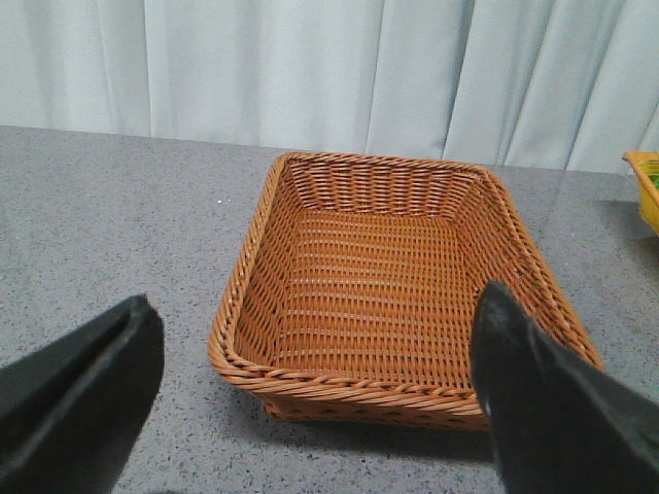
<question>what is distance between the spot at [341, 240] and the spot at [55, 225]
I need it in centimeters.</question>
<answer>Looks like 29.2 centimeters.</answer>
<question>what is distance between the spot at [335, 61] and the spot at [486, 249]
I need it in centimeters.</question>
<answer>Looks like 34.9 centimeters.</answer>
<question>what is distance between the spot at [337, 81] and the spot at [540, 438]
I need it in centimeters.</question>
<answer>Looks like 65.6 centimeters.</answer>
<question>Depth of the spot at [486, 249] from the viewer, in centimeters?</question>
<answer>Somewhere near 47.3 centimeters.</answer>
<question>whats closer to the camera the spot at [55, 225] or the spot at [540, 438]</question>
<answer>The closer one is the spot at [540, 438].</answer>
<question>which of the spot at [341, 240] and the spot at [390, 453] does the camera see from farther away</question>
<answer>The farther one is the spot at [341, 240].</answer>
